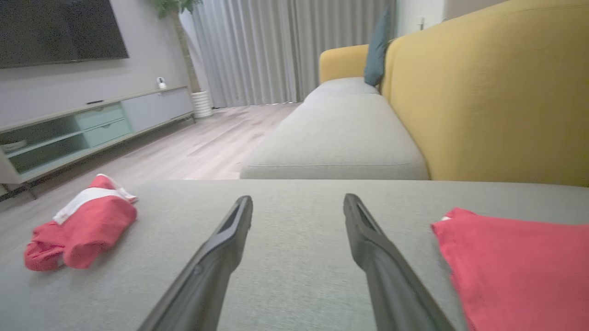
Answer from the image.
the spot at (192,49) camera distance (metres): 3.561
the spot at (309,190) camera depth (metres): 0.441
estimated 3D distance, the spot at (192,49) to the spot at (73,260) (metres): 4.182
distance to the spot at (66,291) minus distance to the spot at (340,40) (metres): -2.933
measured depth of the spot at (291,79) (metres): 3.566
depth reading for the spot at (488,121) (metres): 0.450
